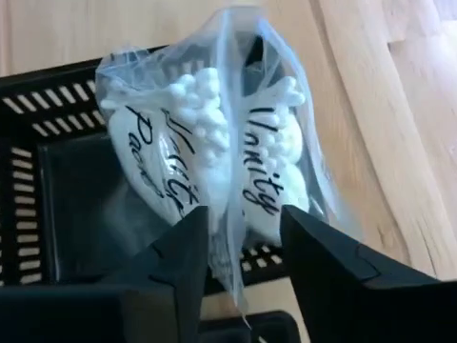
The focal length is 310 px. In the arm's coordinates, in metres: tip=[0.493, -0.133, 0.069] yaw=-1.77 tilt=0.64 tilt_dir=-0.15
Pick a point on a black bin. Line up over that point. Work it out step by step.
Black bin: at (33, 175)
Going straight down, the gripper lands at: (249, 226)
Error right in the picture: about -0.120 m
Error up in the picture: about 0.032 m
Picture right, in the arm's axes = (cos(yaw), sin(yaw)) = (cos(-1.77), sin(-1.77)) = (-0.198, -0.980)
Picture up, in the arm's axes = (-sin(yaw), cos(yaw)) = (0.980, -0.198)
Move = error right * picture right + error up * picture up = -0.120 * (-0.198, -0.980) + 0.032 * (0.980, -0.198) = (0.055, 0.111) m
Target = tip + move = (0.493, -0.133) + (0.055, 0.111) = (0.548, -0.022) m
Length of the move = sqrt(0.055^2 + 0.111^2) = 0.124 m
Lined up already (within 0.02 m)? 0.124 >= 0.02, so no
